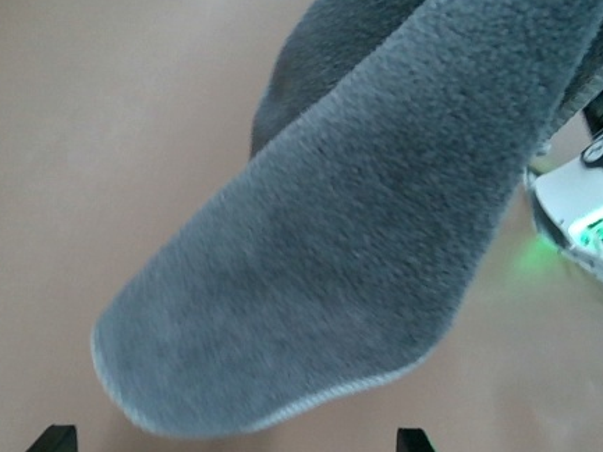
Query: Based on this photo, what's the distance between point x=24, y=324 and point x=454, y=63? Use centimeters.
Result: About 33.8cm
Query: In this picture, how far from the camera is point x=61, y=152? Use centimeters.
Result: About 47.0cm
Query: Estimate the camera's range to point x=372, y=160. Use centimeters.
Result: About 16.5cm
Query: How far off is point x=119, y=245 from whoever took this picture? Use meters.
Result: About 0.445m
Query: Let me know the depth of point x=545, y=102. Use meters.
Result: About 0.153m
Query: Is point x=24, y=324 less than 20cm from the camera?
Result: No
